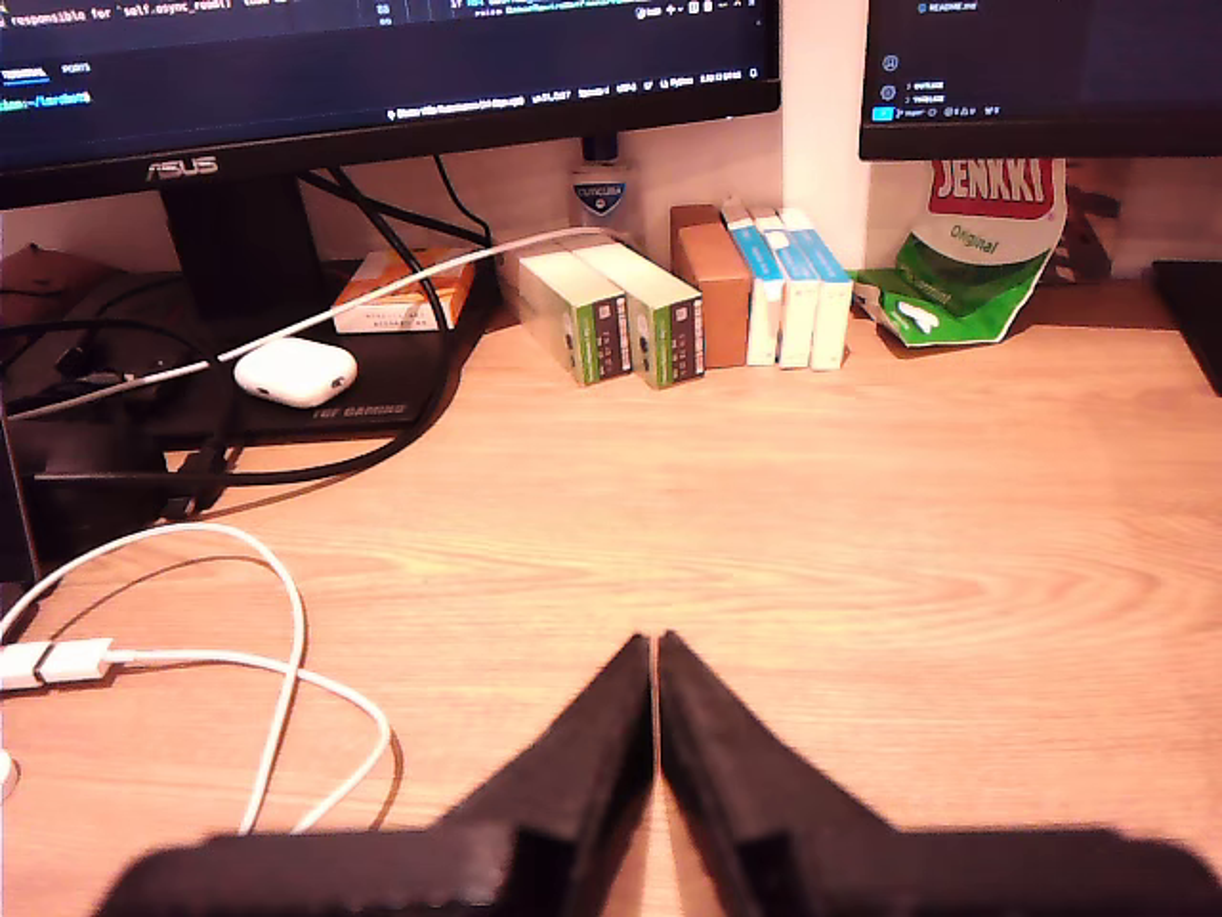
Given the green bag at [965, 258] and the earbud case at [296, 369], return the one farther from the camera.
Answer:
green bag
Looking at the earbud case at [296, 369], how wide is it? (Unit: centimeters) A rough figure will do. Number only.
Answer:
6
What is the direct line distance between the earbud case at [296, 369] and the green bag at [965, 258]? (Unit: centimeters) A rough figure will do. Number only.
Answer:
40
